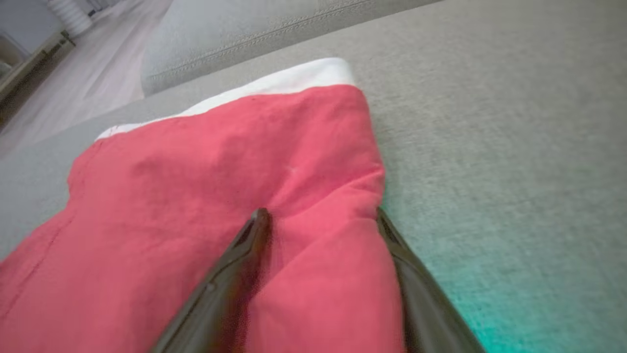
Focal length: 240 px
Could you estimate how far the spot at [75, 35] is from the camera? Roughly 85 inches
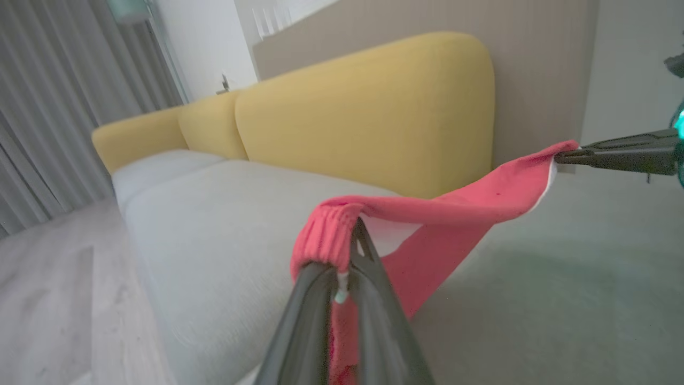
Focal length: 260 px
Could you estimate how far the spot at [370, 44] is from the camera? Roughly 37 inches
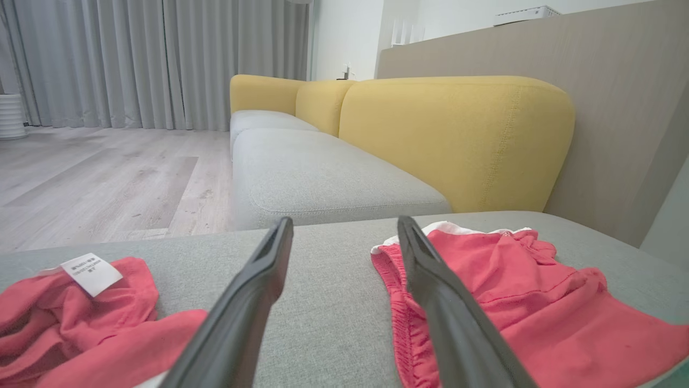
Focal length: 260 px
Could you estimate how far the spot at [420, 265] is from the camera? Roughly 3 inches
